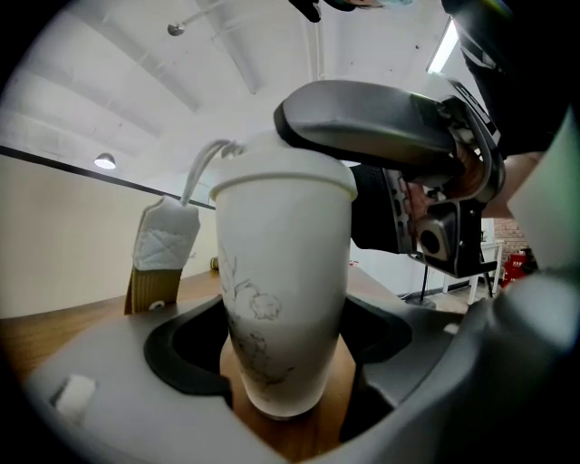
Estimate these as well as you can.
The estimated depth of the white bottle at (285,298) from the camera is 6.0 cm.
The point at (186,170) and the white bottle at (285,298) sit about 310.5 cm from each other.
As far as I can tell, the point at (343,268) is 7.0 cm from the camera.
In this image, the depth of the point at (184,269) is roughly 38.4 cm.
The point at (186,170) sits 217.3 cm from the camera.
In the real scene, the point at (196,128) and the point at (343,268) are separated by 360.3 cm, point to point.
As far as I can tell, the point at (266,301) is 6.0 cm from the camera.
